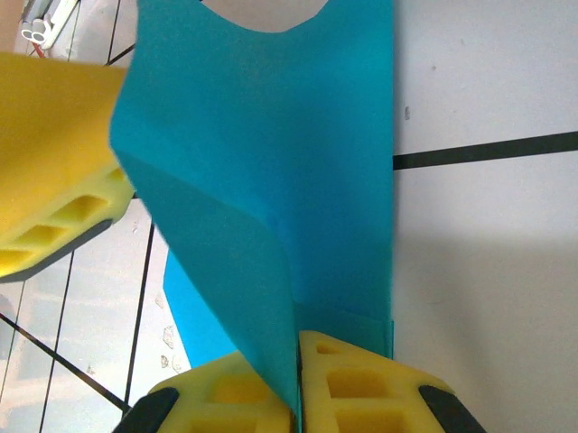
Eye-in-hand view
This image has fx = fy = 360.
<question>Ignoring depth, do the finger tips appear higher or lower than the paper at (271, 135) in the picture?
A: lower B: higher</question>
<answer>A: lower</answer>
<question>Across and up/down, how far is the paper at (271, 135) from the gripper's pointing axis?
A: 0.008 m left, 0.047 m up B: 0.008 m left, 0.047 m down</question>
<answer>A: 0.008 m left, 0.047 m up</answer>
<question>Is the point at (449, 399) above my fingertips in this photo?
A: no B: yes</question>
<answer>A: no</answer>
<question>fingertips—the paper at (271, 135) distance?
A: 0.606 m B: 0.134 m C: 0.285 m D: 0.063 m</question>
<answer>D: 0.063 m</answer>
